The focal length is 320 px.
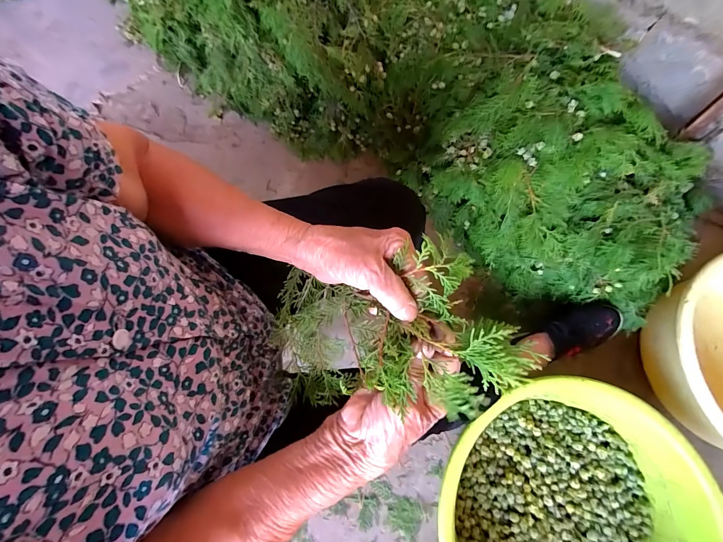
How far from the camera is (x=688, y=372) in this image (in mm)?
620

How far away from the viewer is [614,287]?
25.57 inches

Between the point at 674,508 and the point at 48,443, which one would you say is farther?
the point at 674,508

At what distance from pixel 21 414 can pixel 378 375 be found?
208 mm

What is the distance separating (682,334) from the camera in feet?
2.052

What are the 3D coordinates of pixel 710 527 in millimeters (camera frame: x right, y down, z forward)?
(561, 413, 518)

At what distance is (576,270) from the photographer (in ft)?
2.149

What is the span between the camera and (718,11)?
67.8 cm

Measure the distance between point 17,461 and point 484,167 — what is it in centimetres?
72.5

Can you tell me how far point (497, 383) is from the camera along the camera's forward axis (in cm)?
23.2

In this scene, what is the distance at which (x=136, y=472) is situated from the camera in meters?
0.194

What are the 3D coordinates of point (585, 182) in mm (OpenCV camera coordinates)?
(421, -166, 606)

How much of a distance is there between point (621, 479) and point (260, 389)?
693 millimetres

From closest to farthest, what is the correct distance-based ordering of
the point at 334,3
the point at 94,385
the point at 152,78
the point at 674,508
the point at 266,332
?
the point at 94,385, the point at 266,332, the point at 674,508, the point at 334,3, the point at 152,78

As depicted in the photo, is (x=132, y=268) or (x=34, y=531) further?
(x=132, y=268)

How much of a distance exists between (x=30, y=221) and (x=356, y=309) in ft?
0.715

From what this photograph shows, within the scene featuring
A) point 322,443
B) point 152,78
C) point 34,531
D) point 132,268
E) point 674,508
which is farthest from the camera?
point 152,78

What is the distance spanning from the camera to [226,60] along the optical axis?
804mm

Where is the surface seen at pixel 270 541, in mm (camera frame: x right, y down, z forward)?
(-67, 200, 238)

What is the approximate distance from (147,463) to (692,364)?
87.9 centimetres

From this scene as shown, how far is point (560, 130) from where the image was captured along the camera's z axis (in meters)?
0.601

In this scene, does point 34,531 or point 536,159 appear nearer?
point 34,531

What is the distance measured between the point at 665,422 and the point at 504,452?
264 mm
